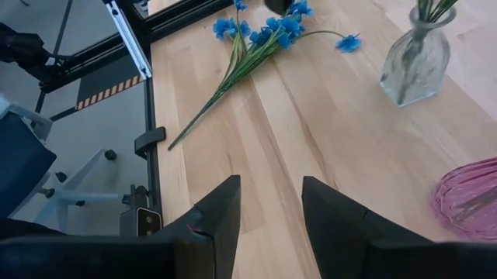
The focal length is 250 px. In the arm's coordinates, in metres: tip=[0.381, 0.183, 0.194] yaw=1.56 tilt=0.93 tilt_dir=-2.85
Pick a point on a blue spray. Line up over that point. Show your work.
Blue spray: at (260, 39)
Spot straight below the gripper: (325, 242)
Offset right in the image ≈ -0.058 m
Offset up in the image ≈ 0.314 m
Image right, in the arm's axes = (cos(yaw), sin(yaw)) = (cos(1.56), sin(1.56)) = (0.011, 1.000)
Image up, in the arm's axes = (-sin(yaw), cos(yaw)) = (-1.000, 0.011)
Move = offset right × image right + offset up × image up = -0.058 × (0.011, 1.000) + 0.314 × (-1.000, 0.011) = (-0.315, -0.055) m
Goal = tip + move = (0.381, 0.183) + (-0.315, -0.055) = (0.066, 0.128) m
Distance to move = √((-0.315)² + (-0.055)²) = 0.320 m
Lined up before moving (within 0.02 m)? 0.320 ≥ 0.02, so no
